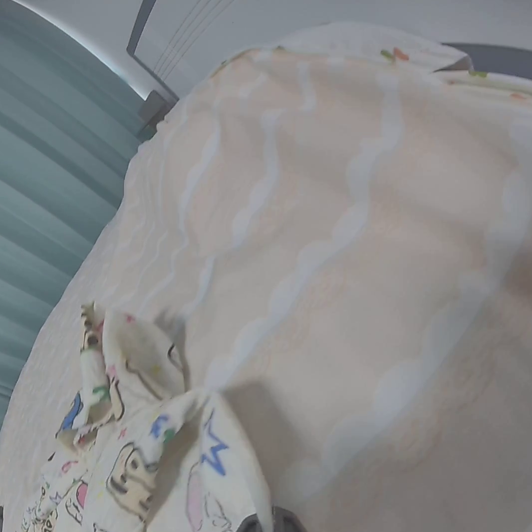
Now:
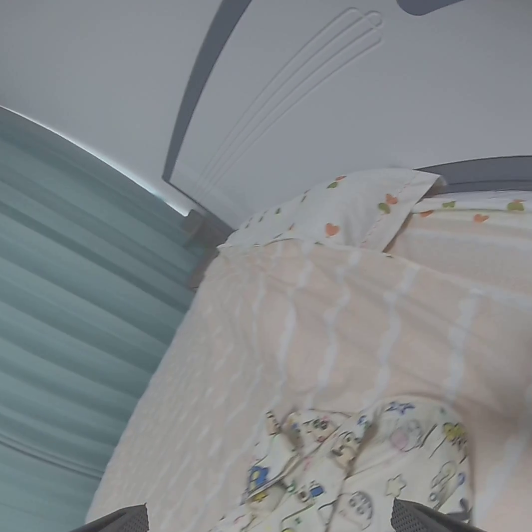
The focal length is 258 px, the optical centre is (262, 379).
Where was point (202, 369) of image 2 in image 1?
[110, 259]
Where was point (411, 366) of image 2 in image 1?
[426, 194]
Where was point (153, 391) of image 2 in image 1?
[68, 295]
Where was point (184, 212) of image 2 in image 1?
[145, 94]
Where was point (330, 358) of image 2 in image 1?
[260, 195]
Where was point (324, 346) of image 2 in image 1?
[253, 176]
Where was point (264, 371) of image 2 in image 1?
[165, 240]
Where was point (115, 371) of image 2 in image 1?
[36, 274]
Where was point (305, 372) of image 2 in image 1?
[215, 223]
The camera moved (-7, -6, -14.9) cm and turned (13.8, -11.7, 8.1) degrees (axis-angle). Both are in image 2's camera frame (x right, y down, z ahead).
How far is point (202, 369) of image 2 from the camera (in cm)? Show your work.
Match in image 1: (110, 259)
Lens distortion: too large to triangulate
Depth by eye ≈ 72.0 cm
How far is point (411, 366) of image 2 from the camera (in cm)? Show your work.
Match in image 1: (426, 194)
Lens distortion: too large to triangulate
Depth by eye ≈ 24.1 cm
